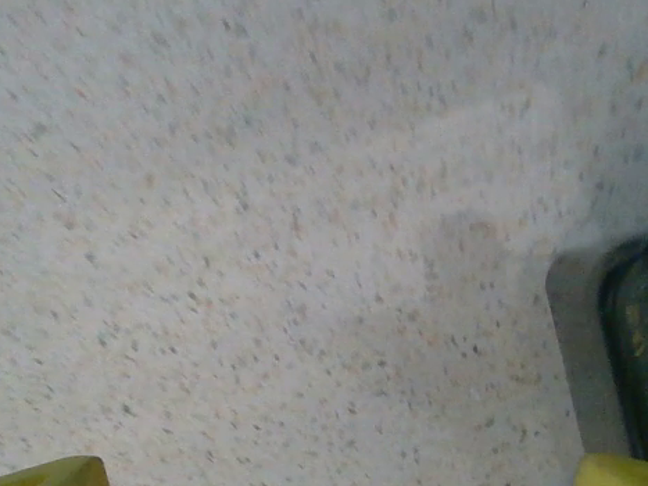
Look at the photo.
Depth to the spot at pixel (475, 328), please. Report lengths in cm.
19.7 cm.
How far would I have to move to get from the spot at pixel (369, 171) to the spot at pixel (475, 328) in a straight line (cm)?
7.1 cm.
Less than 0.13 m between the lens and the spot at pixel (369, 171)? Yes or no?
No.
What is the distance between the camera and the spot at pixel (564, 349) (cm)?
19.0 cm.
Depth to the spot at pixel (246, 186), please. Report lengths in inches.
8.7 in.
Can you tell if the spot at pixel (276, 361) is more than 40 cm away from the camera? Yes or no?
No.
